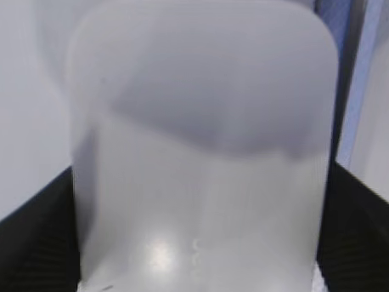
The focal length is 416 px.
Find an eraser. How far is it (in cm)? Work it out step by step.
Position in the image: (202, 151)
Edge pixels: (73, 157), (327, 157)
Size in pixels = 327 - 73 = 254 px
Real size ~ 5.9 cm
Depth = focal length * real size / size in pixels = 416 * 5.9 / 254 = 9.7 cm
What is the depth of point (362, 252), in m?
0.088
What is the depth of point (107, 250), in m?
0.101
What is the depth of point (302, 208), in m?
0.101
